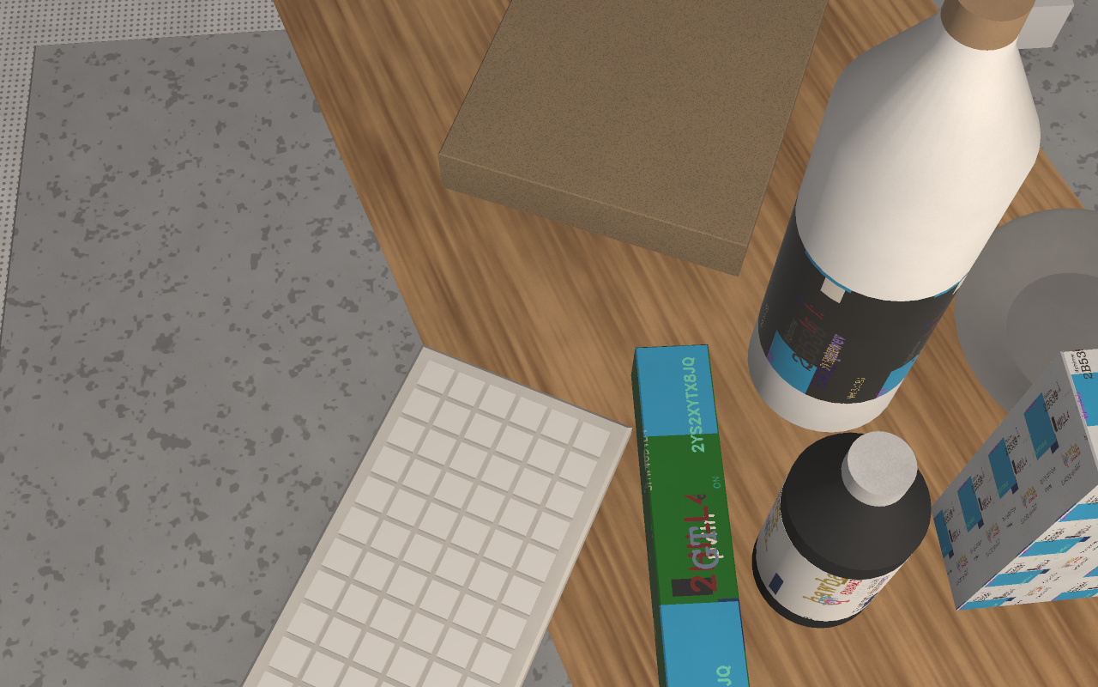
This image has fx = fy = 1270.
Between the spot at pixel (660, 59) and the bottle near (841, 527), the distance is 13.7 in.
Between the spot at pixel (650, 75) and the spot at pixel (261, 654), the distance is 16.2 in.
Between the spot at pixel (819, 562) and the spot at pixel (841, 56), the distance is 15.5 in.
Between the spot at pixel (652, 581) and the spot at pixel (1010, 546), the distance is 7.1 in.
